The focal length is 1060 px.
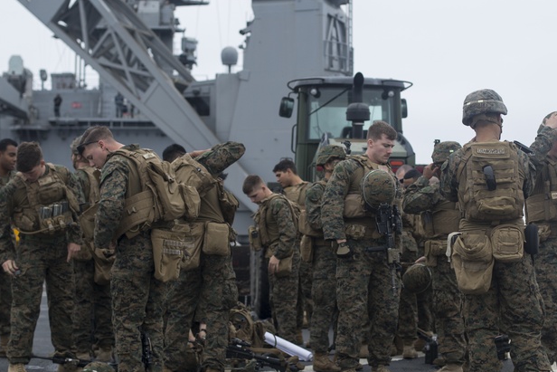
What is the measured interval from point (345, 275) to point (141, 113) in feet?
77.9

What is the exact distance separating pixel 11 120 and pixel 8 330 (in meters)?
27.1

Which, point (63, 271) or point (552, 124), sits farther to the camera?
point (63, 271)

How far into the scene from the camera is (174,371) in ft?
28.1

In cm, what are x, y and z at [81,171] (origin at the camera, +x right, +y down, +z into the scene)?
(-163, -12, 886)

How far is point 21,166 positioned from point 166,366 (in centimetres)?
193

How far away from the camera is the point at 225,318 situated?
7799 mm

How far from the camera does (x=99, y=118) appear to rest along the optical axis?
3419cm

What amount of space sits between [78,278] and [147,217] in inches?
76.3

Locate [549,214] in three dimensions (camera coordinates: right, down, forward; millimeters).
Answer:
(1845, 192, 7162)

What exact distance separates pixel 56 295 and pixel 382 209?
271 centimetres

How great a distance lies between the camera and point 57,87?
37.6 m

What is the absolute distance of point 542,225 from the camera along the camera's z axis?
23.5 feet

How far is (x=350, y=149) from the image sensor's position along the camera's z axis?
1112cm

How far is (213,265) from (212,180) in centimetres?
62

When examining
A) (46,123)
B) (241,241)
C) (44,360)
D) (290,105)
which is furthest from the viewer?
(46,123)

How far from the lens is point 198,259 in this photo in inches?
303

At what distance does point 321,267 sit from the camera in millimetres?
8771

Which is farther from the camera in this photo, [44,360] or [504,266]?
[44,360]

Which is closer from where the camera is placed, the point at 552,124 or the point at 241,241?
the point at 552,124

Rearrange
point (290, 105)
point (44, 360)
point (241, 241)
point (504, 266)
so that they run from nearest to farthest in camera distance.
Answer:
1. point (504, 266)
2. point (44, 360)
3. point (290, 105)
4. point (241, 241)

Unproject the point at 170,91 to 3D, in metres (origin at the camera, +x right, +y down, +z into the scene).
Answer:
(-3.01, -2.62, 29.52)

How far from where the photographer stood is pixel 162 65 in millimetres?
32140
